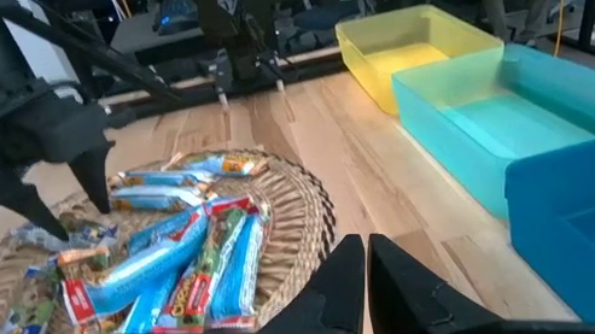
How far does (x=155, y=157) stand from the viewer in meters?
0.570

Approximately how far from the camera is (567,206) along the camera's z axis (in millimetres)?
329

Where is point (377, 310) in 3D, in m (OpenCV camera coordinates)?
(0.018, 0.032, 0.085)

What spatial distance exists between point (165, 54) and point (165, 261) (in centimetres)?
50.3

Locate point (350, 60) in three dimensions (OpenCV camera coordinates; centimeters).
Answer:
(8.8, -17.4, 65.2)

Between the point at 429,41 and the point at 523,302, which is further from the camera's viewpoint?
the point at 429,41

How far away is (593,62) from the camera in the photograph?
223.6 cm

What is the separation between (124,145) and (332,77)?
1.242ft

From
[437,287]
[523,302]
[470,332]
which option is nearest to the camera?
[470,332]

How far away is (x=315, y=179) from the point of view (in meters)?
0.441

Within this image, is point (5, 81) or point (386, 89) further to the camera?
point (386, 89)

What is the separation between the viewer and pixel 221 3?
24.15 inches

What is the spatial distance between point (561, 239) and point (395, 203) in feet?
0.572

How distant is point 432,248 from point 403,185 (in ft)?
0.340

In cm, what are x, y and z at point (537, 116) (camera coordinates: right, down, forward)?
(30.2, -6.4, 48.3)

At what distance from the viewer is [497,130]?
1.553 ft

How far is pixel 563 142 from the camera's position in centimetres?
42.8

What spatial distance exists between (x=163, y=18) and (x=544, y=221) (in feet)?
2.406

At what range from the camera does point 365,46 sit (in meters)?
0.714

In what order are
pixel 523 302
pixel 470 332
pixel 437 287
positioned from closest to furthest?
pixel 470 332
pixel 437 287
pixel 523 302

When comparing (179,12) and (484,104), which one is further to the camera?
(179,12)

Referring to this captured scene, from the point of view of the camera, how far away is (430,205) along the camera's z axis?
0.386 meters

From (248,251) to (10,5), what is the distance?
0.907ft
